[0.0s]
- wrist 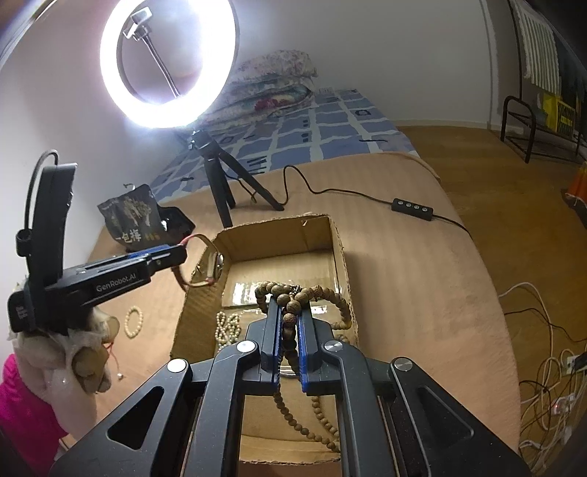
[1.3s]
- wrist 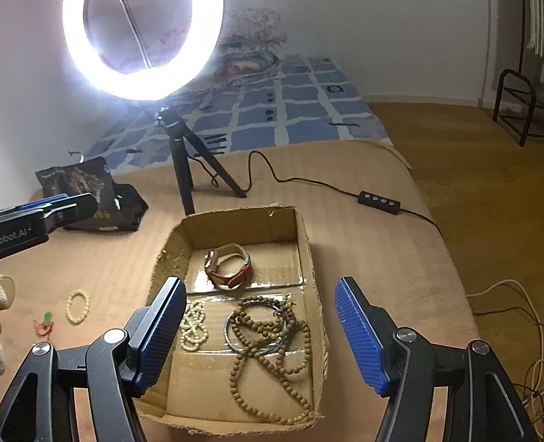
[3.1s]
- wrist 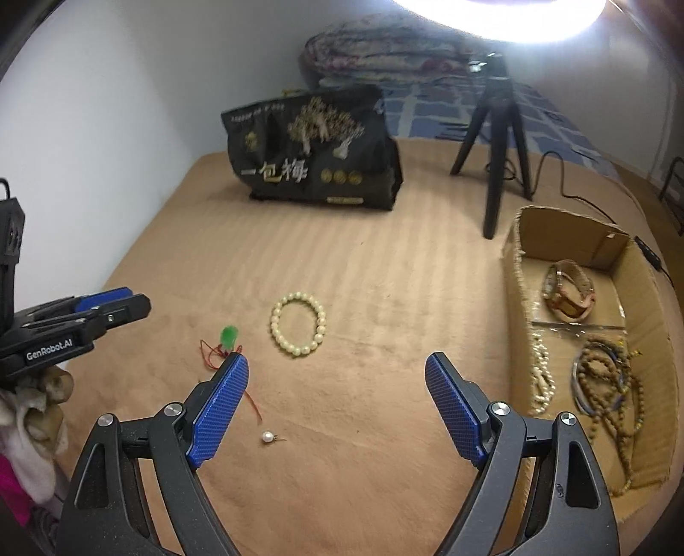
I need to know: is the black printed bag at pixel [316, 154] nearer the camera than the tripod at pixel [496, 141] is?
No.
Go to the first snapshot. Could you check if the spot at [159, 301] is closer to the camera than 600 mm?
Yes.
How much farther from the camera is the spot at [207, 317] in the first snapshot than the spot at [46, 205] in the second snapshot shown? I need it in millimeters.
117 mm.
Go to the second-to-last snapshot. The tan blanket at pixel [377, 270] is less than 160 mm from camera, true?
No.
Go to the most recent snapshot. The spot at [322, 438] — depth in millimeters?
171 mm.
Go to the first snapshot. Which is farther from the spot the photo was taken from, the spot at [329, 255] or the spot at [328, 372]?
The spot at [329, 255].
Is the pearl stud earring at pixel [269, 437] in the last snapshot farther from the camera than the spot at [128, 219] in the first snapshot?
No.
